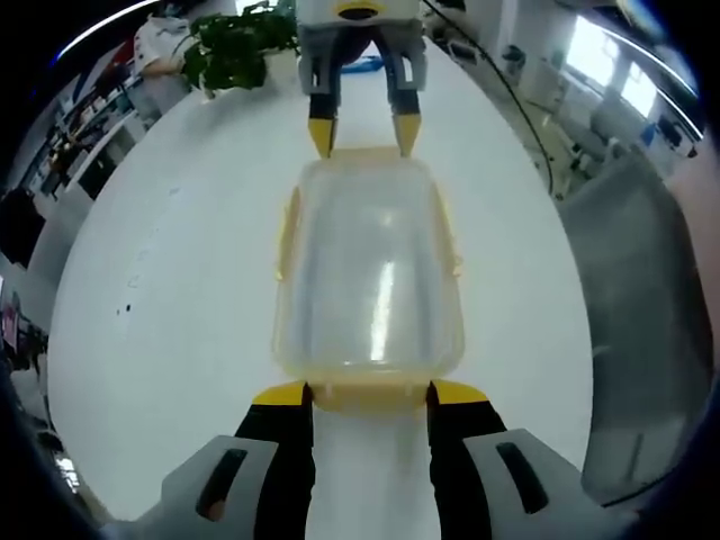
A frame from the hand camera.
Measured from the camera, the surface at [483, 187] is 10.7 inches away.
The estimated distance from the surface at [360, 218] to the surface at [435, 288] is 4.0 inches.
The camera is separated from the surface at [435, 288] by 8.4 inches.
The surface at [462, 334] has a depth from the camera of 7.6 inches.
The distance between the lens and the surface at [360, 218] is 9.5 inches.
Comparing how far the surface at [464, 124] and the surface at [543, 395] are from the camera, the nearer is the surface at [543, 395].
